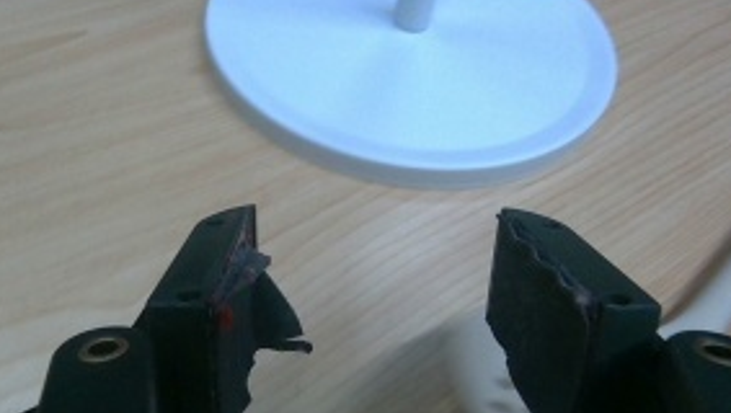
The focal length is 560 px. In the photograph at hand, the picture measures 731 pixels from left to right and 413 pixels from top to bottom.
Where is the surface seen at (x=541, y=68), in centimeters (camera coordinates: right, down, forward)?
(8.7, -6.9, 29.0)

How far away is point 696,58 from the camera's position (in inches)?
13.01

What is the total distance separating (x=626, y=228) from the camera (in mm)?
245

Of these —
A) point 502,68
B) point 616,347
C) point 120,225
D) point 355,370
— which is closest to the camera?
point 616,347

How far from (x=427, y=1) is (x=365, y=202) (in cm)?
11.7

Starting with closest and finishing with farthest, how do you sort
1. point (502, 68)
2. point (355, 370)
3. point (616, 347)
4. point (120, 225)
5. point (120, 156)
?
point (616, 347) → point (355, 370) → point (120, 225) → point (120, 156) → point (502, 68)

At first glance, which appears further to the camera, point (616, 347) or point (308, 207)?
point (308, 207)

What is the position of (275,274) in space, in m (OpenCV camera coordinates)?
(-0.034, 0.026, 0.209)

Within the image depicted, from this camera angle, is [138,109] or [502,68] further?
[502,68]

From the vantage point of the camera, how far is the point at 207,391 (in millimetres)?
74

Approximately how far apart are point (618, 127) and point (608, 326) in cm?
23.6

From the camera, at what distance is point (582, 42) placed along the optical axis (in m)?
0.307

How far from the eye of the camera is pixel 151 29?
0.290m

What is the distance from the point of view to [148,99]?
0.258m

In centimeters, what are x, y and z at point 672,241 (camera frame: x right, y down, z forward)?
(12.8, 1.5, 24.4)

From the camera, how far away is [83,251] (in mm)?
204

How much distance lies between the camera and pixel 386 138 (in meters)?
0.245

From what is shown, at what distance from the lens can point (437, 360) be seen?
0.196 meters

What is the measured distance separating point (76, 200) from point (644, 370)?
0.211 m

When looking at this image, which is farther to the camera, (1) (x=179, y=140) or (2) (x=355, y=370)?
(1) (x=179, y=140)

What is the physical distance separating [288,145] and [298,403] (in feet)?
0.376

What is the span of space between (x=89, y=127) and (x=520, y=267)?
0.215m

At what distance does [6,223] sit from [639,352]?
22.0 cm
